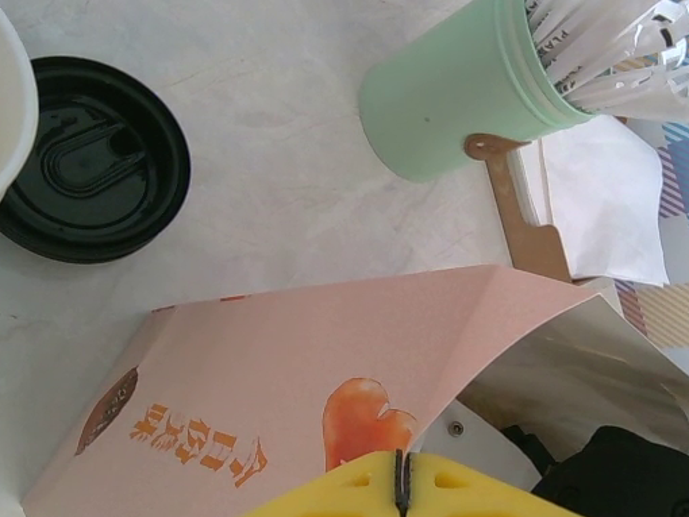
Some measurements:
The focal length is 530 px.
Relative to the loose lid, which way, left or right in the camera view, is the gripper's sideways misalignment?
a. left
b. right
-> b.
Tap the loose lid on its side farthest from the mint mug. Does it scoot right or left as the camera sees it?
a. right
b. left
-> a.
